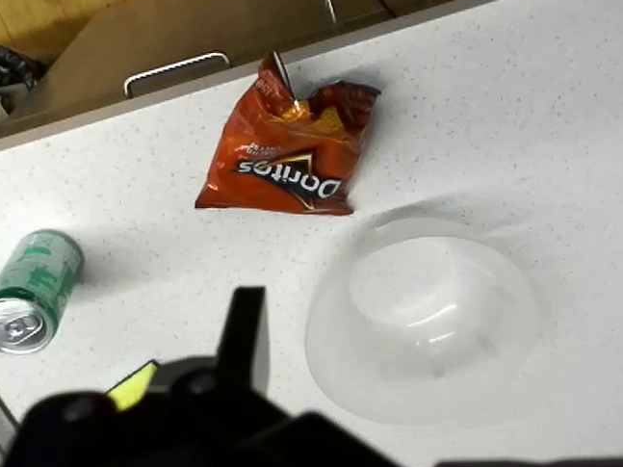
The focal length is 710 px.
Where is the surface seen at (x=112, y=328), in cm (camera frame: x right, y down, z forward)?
(-18.9, 9.0, 67.1)

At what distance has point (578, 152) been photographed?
23.83 inches

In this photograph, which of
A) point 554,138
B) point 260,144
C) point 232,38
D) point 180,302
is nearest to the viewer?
point 260,144

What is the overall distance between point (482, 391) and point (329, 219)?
0.817 feet

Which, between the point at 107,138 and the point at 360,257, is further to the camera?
the point at 360,257

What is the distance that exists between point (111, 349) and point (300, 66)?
0.33m

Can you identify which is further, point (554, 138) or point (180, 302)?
point (180, 302)

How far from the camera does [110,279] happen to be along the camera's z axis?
645 millimetres

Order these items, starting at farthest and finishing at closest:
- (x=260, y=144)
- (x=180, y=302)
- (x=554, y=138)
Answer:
(x=180, y=302)
(x=554, y=138)
(x=260, y=144)

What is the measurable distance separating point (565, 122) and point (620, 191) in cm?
9.2

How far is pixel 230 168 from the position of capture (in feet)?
1.77

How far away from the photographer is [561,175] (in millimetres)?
617

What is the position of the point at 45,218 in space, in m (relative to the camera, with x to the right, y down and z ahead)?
(-0.228, -0.013, 0.610)

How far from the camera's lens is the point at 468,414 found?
2.371 ft

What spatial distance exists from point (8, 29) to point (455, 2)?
113.0 cm

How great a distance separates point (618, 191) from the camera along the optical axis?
0.63m

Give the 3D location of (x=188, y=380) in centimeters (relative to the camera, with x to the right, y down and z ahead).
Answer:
(-2.1, 2.5, 11.9)

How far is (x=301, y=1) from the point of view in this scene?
794mm

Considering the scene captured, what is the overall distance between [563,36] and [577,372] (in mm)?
364

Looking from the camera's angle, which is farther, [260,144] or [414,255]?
[414,255]

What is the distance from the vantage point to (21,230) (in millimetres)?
615

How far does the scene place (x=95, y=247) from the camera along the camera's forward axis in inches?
24.69

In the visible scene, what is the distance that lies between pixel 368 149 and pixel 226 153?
12.7 centimetres
